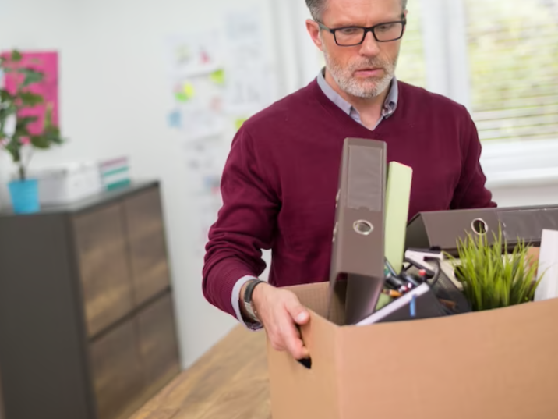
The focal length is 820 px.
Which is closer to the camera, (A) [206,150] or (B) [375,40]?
(B) [375,40]

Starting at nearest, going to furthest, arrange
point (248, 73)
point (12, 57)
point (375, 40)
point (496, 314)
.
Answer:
1. point (496, 314)
2. point (375, 40)
3. point (12, 57)
4. point (248, 73)

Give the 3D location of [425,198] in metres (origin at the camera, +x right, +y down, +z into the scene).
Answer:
(0.29, -0.02, 1.64)

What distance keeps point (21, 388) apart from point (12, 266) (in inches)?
20.4

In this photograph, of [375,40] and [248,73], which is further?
[248,73]

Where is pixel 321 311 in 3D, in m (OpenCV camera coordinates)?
(0.06, 0.14, 1.09)

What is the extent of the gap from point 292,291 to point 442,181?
67 cm

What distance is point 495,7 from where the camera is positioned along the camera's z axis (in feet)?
12.0

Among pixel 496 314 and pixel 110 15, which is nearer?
pixel 496 314

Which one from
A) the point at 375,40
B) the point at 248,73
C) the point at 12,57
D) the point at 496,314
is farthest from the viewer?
the point at 248,73

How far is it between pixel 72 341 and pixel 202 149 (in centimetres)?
121

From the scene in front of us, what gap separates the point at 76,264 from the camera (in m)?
3.25

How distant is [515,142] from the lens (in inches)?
148

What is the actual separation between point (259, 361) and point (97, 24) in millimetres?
2693

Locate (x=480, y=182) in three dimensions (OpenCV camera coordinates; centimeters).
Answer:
(43, -6, 176)

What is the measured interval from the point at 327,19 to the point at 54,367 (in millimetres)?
2233

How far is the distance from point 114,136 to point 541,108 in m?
2.08

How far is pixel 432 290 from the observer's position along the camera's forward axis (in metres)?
0.86

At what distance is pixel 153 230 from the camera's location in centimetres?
391

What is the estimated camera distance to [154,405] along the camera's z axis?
161 centimetres

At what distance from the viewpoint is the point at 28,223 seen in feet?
10.6

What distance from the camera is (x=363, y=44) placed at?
1.53 metres

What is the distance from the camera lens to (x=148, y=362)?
12.5ft
